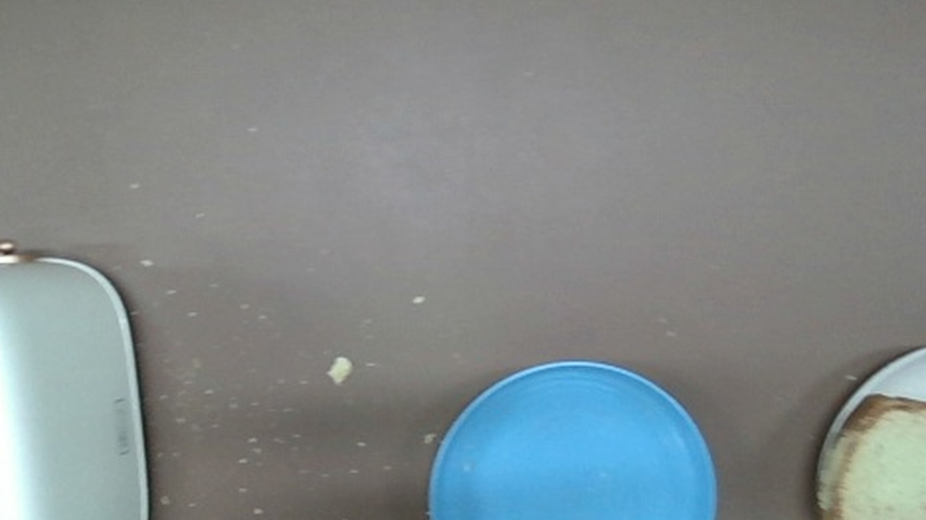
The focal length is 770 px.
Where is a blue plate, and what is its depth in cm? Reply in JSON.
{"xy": [574, 483], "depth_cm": 55.2}
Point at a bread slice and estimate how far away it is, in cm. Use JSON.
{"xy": [921, 479], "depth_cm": 51.7}
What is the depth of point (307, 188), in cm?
53.7
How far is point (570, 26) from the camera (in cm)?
51.6
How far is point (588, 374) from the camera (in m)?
0.533
